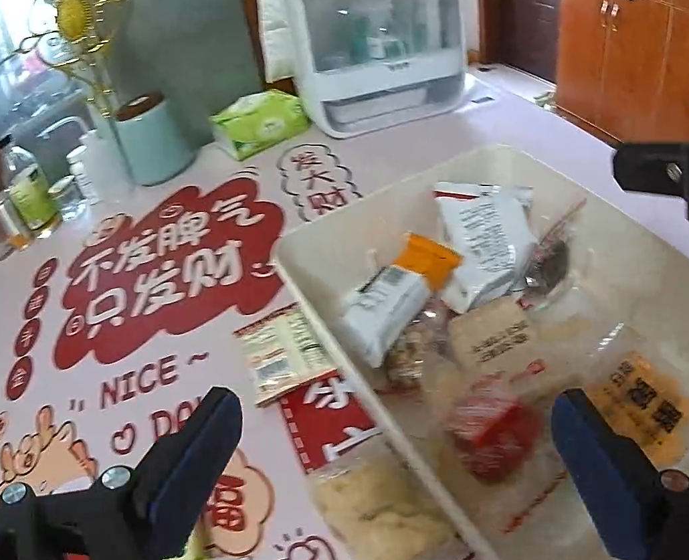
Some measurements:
**Question:** How far is pixel <575, 164> to pixel <473, 61>? Give it in mm. Digits only.
**Answer:** 3085

**Question:** How far does pixel <405, 282> lie from the point of view of this shot? Give it in mm. Digits only.
**Answer:** 314

**Question:** Which of pixel <599, 53> and pixel <575, 164> is at the front, depth-wise?
**Answer:** pixel <575, 164>

**Question:** What's the spatial distance between pixel <599, 53> and pixel <409, 237>? Give it in mm. Digits only.
**Answer:** 1982

**Question:** Depth-wise, pixel <473, 61> or pixel <409, 237>: which comes first?
**Answer:** pixel <409, 237>

**Question:** Is it pixel <629, 8> or pixel <109, 330> that's closer to the camera?
**Answer:** pixel <109, 330>

**Question:** In three-dimensional space, how far apart are pixel <629, 8> and pixel <109, 330>? Give it in mm. Digits only.
**Answer:** 2141

